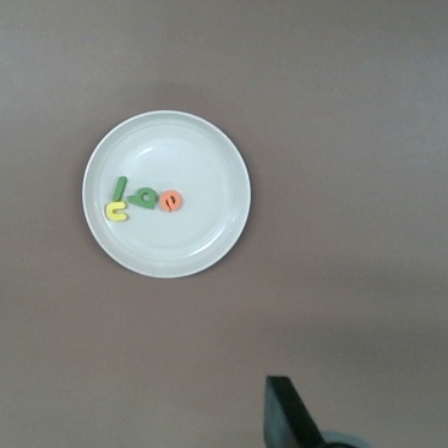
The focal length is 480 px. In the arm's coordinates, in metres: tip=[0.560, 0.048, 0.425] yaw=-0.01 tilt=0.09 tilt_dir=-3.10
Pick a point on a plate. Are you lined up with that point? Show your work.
Plate: pixel (178, 163)
Spot straight below the gripper: (178, 220)
Offset right in the picture: about 0.000 m
Offset up in the picture: about 0.070 m
Picture right, in the arm's axes = (cos(yaw), sin(yaw)) = (cos(-0.01), sin(-0.01)) = (1.000, -0.010)
Picture up, in the arm's axes = (-sin(yaw), cos(yaw)) = (0.010, 1.000)
Move = offset right * picture right + offset up * picture up = 0.000 * (1.000, -0.010) + 0.070 * (0.010, 1.000) = (0.001, 0.070) m
Goal = tip + move = (0.560, 0.048) + (0.001, 0.070) = (0.561, 0.118) m
Distance to move = sqrt(0.001^2 + 0.070^2) = 0.070 m
Lined up (within 0.02 m)? 0.070 >= 0.02, so no
